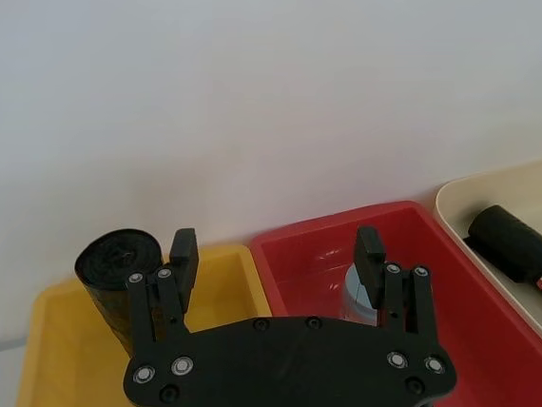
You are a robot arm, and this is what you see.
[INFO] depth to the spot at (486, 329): 0.29m
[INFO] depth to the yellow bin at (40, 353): 0.27m
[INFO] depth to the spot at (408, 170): 0.36m
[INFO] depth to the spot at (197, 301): 0.36m
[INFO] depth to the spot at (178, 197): 0.31m
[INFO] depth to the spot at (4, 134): 0.23m
